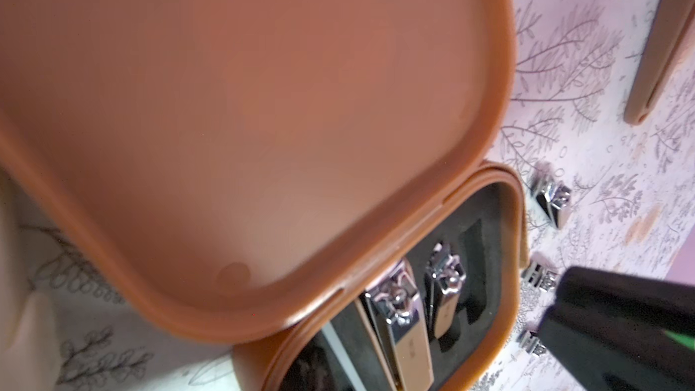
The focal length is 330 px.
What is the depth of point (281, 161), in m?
0.072
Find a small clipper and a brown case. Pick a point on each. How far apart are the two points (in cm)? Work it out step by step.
Small clipper: pixel (443, 269), depth: about 11.2 cm
Brown case: pixel (218, 45), depth: about 5.9 cm
Gap across the image: about 8.0 cm
Depth gap = 11.2 - 5.9 = 5.3 cm
Distance = sqrt(gap across the image^2 + depth gap^2) = sqrt(8.0^2 + 5.3^2) = 9.6 cm
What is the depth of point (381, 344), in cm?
10.2
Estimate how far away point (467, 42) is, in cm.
9.5
